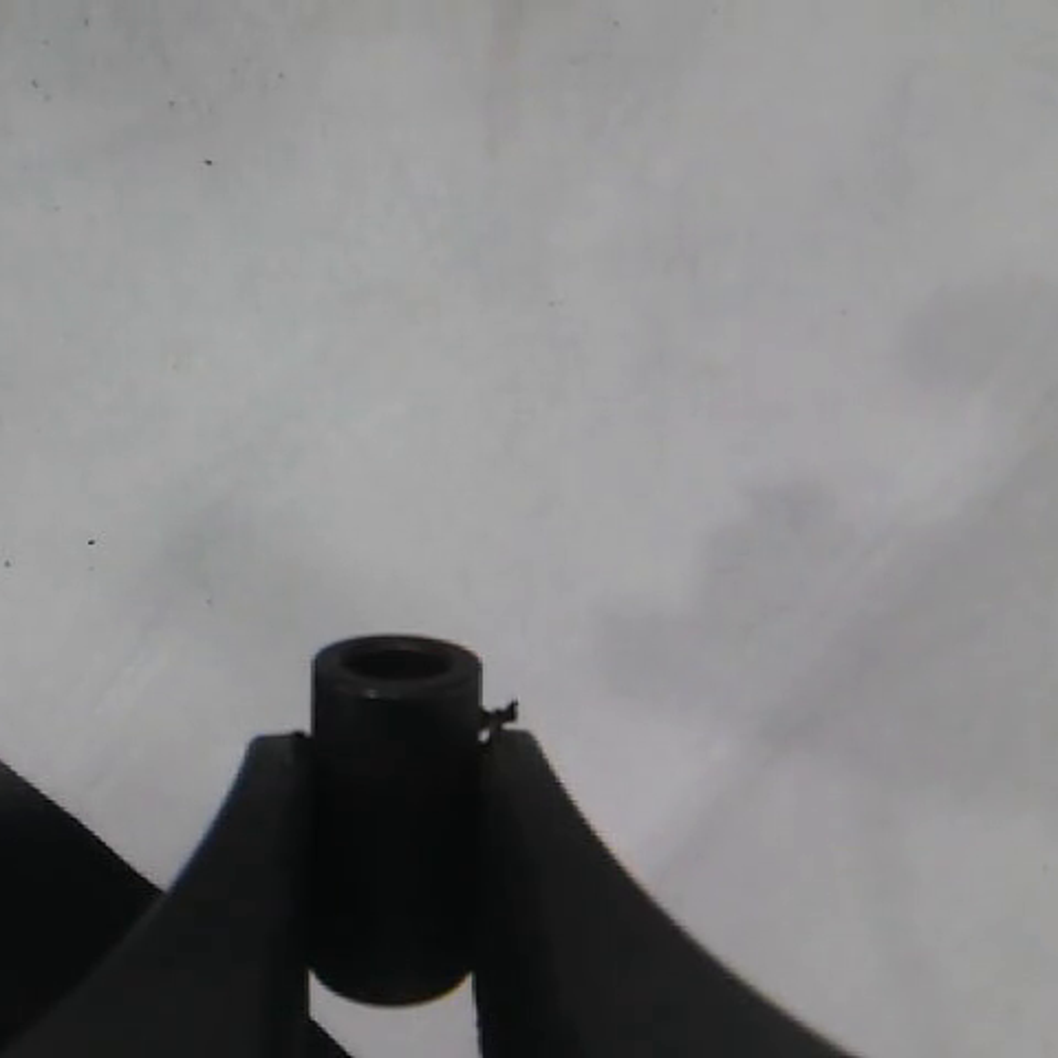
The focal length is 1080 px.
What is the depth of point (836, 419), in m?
0.29
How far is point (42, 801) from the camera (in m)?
0.30
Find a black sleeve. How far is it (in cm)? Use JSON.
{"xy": [393, 805], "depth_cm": 10.4}
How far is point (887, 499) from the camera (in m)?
0.29
